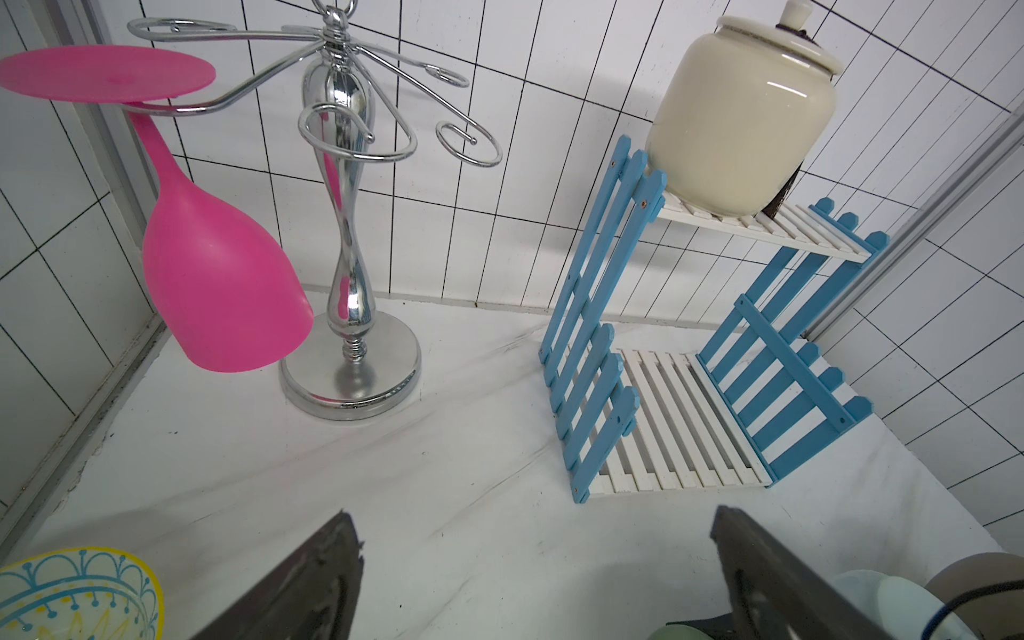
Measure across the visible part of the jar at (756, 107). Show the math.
Physical size ≈ 11.7 cm
Edge pixels: (683, 58), (812, 145)
Size in the image = √((812 − 683)² + (145 − 58)²) = 156 px
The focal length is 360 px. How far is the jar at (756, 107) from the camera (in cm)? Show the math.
Distance = focal length × physical size / size in the image = 360 × 11.7 / 156 = 27.0 cm
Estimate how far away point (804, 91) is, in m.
0.247
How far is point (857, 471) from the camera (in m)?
0.555
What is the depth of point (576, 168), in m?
0.490
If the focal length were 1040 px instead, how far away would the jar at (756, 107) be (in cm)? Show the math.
Distance = focal length × physical size / size in the image = 1040 × 11.7 / 156 = 78.0 cm
